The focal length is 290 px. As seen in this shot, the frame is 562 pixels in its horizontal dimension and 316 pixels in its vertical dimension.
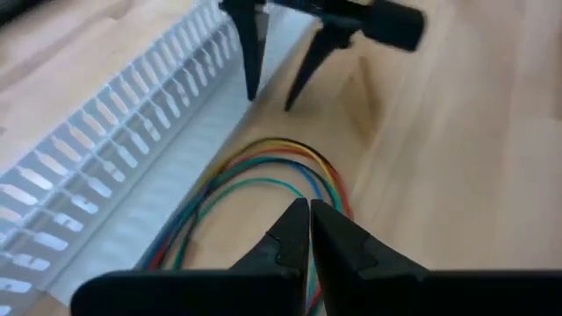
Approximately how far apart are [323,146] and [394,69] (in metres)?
0.114

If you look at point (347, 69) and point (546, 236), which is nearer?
point (546, 236)

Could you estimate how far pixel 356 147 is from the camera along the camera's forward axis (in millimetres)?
240

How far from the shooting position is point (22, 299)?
18.6 cm

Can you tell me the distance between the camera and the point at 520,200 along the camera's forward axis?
201 millimetres

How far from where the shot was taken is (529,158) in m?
0.215

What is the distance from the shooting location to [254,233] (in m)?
0.219

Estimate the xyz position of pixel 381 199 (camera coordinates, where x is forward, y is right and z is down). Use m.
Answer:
(0.218, 0.075, 0.030)

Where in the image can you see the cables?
[260,161]

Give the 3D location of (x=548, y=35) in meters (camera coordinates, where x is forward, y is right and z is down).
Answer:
(0.285, 0.268, -0.127)

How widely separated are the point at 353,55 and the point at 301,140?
0.393 ft

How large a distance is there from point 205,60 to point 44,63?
0.808 ft

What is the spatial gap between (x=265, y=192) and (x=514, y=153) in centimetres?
19.8

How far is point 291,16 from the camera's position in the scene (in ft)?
1.143

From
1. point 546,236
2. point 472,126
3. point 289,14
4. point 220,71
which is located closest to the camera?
point 546,236

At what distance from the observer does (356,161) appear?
23.5cm

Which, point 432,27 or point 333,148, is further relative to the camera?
point 432,27

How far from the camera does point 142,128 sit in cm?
22.9
